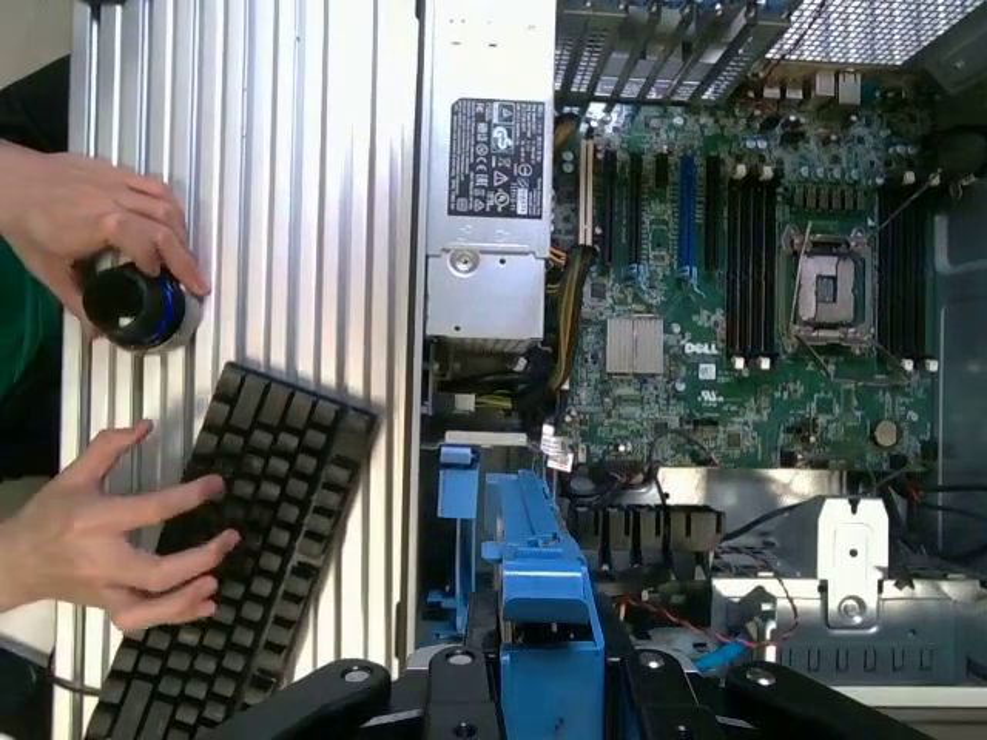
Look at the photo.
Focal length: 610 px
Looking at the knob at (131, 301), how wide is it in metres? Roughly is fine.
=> From the image, the width of the knob at (131, 301) is estimated at 0.06 meters.
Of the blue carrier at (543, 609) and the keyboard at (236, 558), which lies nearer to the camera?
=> The nearer to the camera, of the blue carrier at (543, 609) and the keyboard at (236, 558), is the blue carrier.
